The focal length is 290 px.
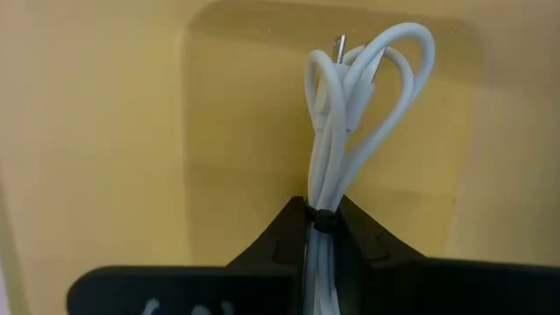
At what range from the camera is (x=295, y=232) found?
75mm

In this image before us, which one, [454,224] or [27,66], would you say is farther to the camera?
[454,224]

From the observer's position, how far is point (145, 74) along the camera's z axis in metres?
0.092

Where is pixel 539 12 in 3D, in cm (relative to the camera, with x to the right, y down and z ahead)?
(8.5, -4.7, 9.3)

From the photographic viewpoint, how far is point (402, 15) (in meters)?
0.091

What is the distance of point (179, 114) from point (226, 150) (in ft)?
0.064

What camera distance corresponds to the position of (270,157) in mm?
100

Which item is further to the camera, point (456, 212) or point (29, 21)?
point (456, 212)

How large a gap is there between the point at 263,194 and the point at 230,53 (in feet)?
0.162

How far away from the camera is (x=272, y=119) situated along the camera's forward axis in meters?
0.097

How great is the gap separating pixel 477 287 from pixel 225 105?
81 millimetres

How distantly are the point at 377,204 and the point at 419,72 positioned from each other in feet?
0.160

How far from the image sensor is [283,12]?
0.090 m

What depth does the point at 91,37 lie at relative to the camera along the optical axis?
8.8 centimetres

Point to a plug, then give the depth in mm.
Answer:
(341,45), 91 mm

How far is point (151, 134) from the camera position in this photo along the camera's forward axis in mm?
96

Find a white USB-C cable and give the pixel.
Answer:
(351, 105)

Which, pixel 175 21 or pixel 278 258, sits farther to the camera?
pixel 175 21

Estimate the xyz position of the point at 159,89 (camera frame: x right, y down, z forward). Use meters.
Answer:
(-0.039, -0.022, 0.093)
